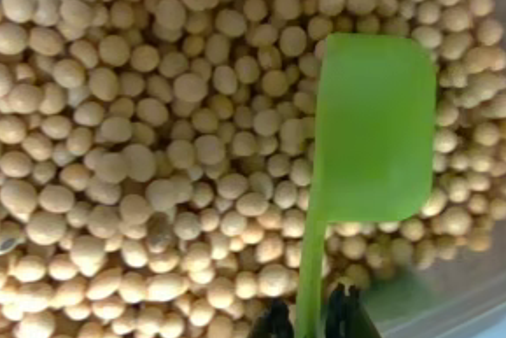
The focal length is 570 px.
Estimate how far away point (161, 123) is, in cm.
12.9
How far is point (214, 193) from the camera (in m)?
0.13
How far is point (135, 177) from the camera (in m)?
0.12
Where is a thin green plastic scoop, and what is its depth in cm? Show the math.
Location: (372, 149)
Endpoints: (310, 191), (424, 202)
Apparent size = sqrt((424 - 310)**2 + (202 - 191)**2) = 115 px
Physical size ~ 2.3 cm
Depth = focal length * physical size / apparent size = 570 * 2.3 / 115 = 11.4 cm
